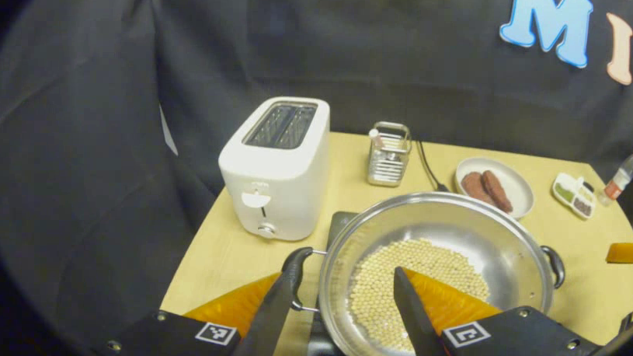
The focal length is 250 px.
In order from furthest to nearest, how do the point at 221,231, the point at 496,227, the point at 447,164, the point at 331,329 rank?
the point at 447,164 > the point at 221,231 > the point at 496,227 > the point at 331,329

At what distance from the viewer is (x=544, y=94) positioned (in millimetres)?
467

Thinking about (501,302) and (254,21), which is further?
(254,21)

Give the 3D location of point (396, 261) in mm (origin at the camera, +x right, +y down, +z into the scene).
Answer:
(100, 125, 294)

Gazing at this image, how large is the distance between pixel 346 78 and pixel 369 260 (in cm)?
48.8

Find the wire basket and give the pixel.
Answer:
(387, 153)

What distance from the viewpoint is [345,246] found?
0.843 ft

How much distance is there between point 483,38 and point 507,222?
0.511 metres

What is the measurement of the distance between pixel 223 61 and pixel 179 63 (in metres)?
0.148

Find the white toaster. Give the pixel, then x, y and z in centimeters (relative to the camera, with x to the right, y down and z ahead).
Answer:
(275, 167), at (-5.1, -1.4, 30.6)

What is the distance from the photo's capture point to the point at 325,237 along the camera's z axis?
41.3 centimetres

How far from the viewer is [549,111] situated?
0.498 metres

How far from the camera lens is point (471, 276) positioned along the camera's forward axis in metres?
0.275

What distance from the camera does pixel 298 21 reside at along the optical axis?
478mm

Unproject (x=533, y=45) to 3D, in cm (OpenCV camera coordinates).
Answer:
(57.2, -39.2, 37.4)

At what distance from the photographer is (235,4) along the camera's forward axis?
0.447 metres

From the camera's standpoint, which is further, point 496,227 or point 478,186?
point 478,186

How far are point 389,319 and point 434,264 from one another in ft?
0.358

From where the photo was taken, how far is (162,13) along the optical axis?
453mm
